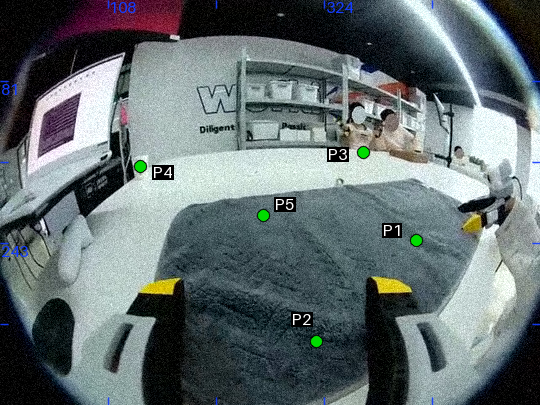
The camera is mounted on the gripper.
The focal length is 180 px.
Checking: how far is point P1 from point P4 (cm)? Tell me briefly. Straight line: 77.6 centimetres.
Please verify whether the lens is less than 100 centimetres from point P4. yes
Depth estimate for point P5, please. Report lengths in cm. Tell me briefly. Somewhere near 27.0 centimetres.
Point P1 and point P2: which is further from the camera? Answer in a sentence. Point P1 is more distant.
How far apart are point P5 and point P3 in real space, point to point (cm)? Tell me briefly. Around 115.0 centimetres, point to point.
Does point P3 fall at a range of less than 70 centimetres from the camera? no
